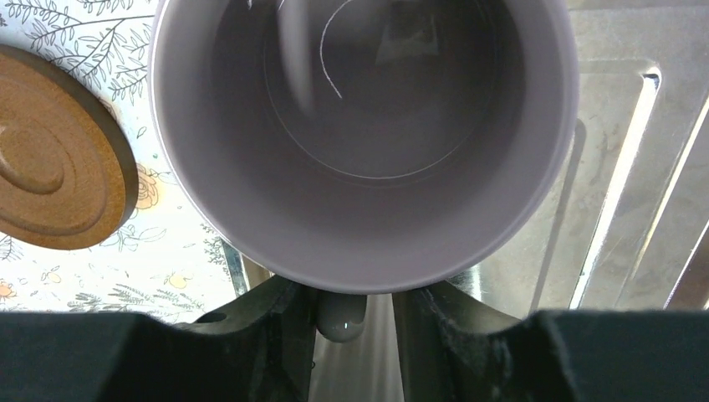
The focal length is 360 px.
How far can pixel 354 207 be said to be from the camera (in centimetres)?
11.5

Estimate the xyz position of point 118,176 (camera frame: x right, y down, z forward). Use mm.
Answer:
(-121, -15, 180)

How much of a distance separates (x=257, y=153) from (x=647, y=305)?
0.219 metres

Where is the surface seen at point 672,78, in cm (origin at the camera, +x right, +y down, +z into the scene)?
(12.4, -5.0, 14.1)

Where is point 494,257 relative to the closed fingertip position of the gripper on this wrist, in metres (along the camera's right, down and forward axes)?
(0.074, 0.010, 0.043)

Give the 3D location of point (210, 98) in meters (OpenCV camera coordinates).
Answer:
(-0.038, -0.027, 0.092)

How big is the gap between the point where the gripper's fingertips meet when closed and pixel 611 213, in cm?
12.5

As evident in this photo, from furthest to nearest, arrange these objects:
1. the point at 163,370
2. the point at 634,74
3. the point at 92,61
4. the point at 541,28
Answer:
1. the point at 92,61
2. the point at 634,74
3. the point at 541,28
4. the point at 163,370

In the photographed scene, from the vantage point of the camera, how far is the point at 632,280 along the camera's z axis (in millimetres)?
189

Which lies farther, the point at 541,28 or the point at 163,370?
the point at 541,28

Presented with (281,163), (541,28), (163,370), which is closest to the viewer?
(163,370)

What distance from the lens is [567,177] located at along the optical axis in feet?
0.543

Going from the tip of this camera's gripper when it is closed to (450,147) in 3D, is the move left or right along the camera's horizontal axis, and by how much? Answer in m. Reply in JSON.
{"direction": "right", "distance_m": 0.034}

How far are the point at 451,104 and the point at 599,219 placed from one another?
0.103 m

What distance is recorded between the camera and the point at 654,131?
0.496ft

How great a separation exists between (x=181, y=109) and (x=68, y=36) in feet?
0.426

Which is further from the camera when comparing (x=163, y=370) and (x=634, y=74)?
(x=634, y=74)

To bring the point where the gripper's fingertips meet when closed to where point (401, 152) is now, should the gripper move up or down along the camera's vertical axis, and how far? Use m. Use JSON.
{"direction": "up", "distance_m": 0.038}

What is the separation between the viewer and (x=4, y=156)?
18.7cm

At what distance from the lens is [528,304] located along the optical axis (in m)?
0.205

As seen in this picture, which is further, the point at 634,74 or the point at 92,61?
the point at 92,61

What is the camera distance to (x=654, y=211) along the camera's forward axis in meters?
0.169

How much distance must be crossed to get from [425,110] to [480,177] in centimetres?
4.7

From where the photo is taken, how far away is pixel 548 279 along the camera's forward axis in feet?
0.639

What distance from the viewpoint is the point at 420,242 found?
0.094m

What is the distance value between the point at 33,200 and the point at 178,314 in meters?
0.106

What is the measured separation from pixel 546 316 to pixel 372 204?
85 millimetres
